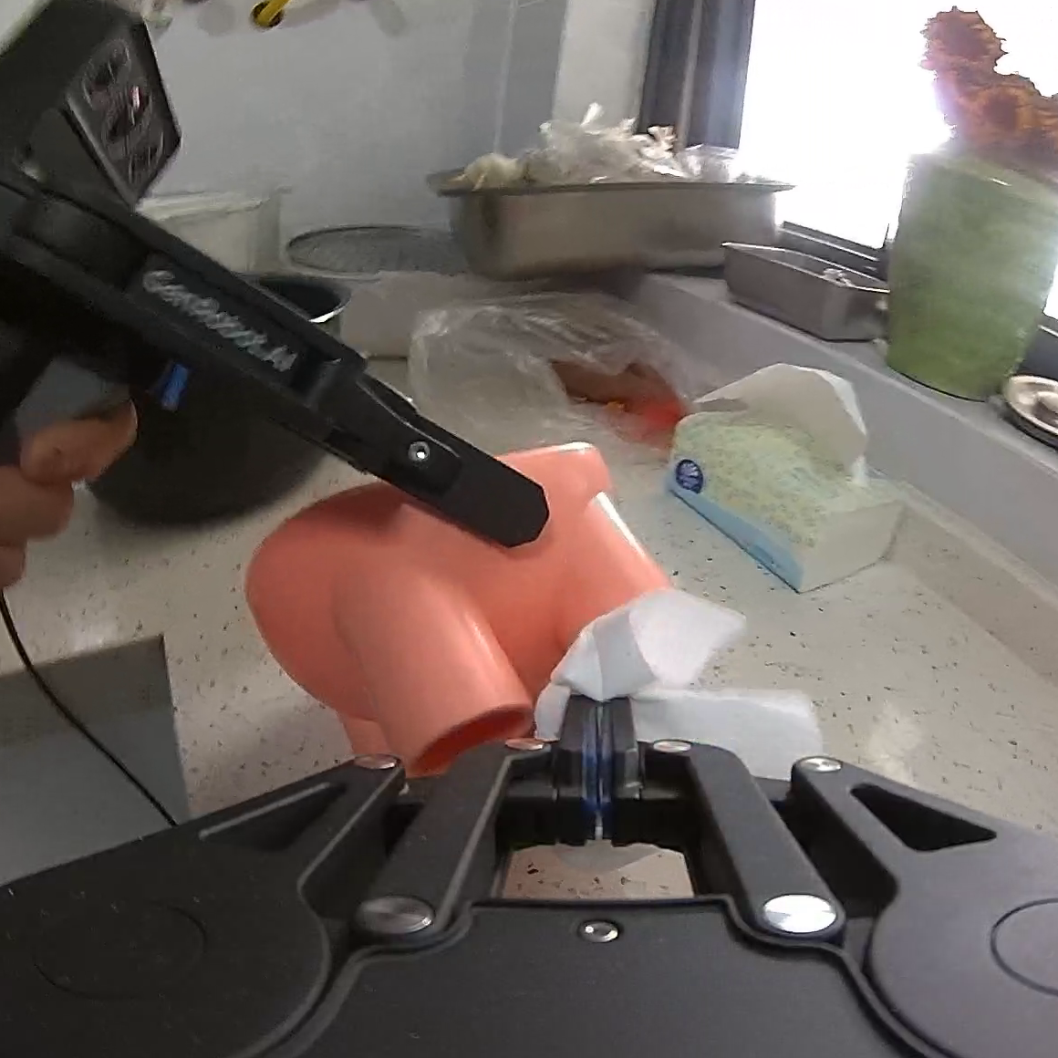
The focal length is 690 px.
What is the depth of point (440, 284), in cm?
56.7
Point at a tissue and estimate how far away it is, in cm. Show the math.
Location: (770, 450)
Edges: (736, 382), (823, 585)
Size in the image = sqrt((823 - 736)^2 + (585 - 382)^2) = 221 px
Physical size ≈ 13.0 cm
Depth = focal length * physical size / size in the image = 690 * 13.0 / 221 = 40.6 cm
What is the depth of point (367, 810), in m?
0.074
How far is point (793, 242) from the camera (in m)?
0.638
